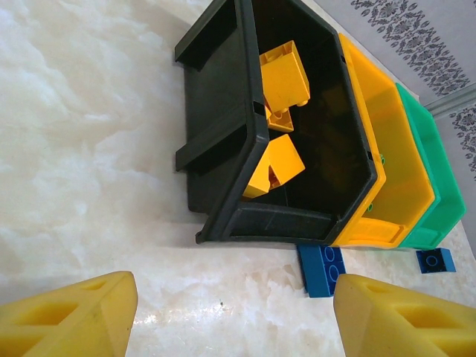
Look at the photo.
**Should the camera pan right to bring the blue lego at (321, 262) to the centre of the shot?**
yes

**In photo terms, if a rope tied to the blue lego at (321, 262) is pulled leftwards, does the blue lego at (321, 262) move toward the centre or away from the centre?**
toward the centre

